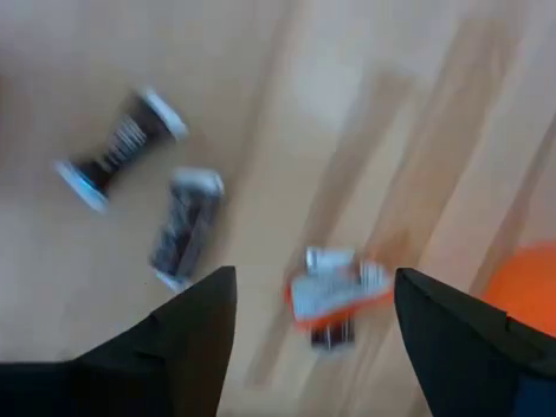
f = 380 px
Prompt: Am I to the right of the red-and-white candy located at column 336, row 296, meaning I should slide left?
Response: no

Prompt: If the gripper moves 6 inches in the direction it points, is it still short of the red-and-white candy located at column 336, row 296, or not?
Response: no

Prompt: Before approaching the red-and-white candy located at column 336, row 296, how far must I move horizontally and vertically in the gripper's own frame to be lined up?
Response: 0.9 inches right, then 3.0 inches down

